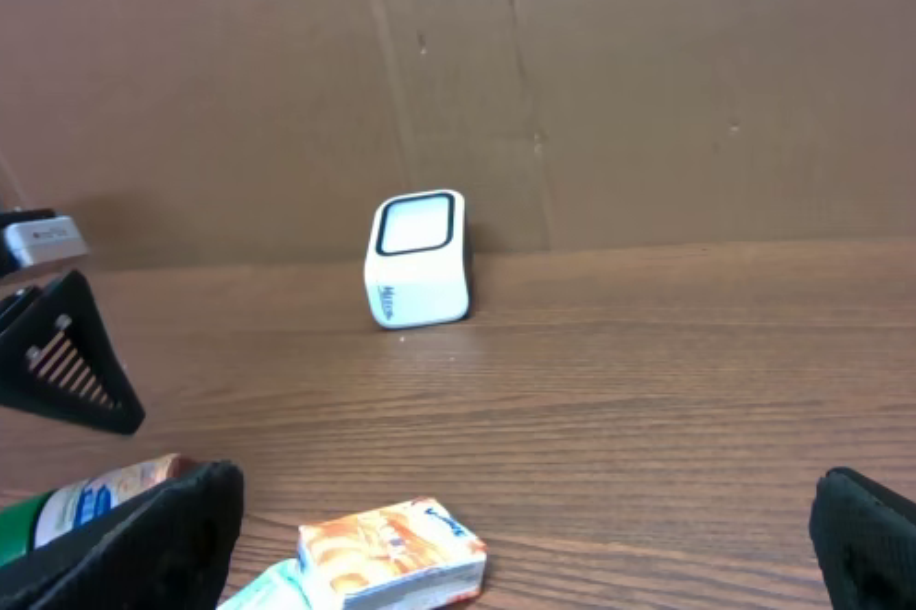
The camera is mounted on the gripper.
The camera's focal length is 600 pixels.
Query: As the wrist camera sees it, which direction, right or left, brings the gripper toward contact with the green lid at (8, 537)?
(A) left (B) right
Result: A
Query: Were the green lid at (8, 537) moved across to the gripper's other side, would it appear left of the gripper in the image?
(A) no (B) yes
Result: A
